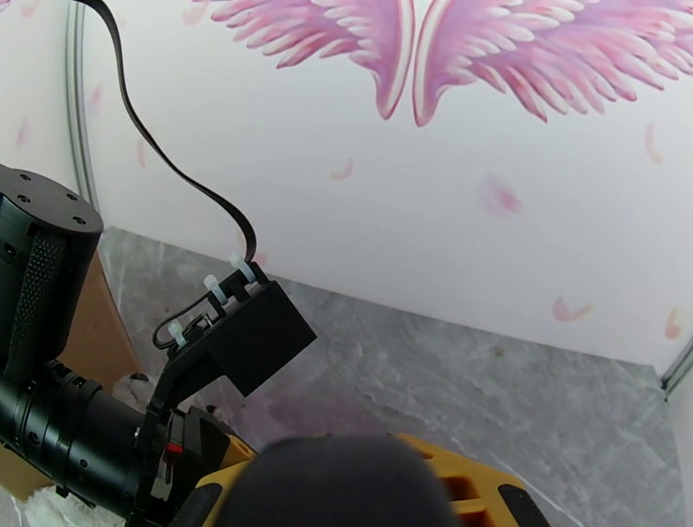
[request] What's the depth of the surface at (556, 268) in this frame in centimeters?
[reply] 43.7 centimetres.
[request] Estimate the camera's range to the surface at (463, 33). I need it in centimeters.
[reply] 32.5 centimetres.
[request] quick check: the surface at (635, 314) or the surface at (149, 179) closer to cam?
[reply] The surface at (635, 314).
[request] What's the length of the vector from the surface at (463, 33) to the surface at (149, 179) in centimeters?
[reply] 52.5 centimetres.
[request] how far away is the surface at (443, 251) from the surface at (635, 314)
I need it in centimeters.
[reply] 33.4 centimetres.
